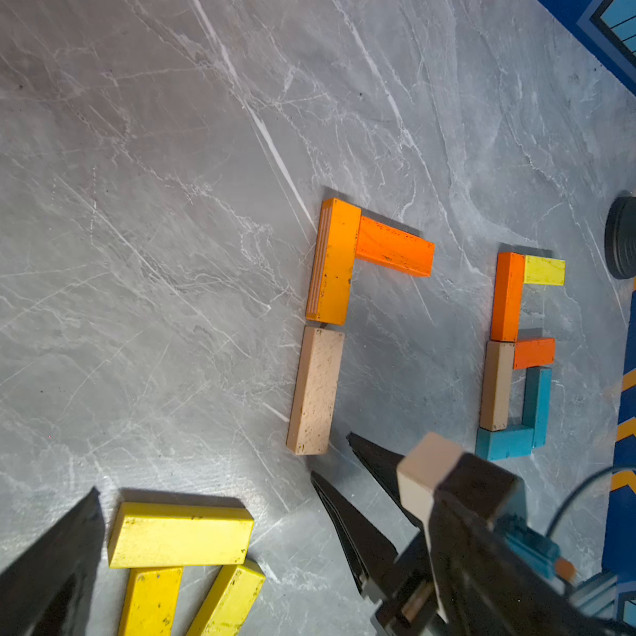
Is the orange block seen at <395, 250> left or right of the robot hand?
right
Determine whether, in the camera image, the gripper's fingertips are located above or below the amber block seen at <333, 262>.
below
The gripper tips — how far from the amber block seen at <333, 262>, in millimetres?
approximately 197 mm
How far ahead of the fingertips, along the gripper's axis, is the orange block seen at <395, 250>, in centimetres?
approximately 22.2 cm
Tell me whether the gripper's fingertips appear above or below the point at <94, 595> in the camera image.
above
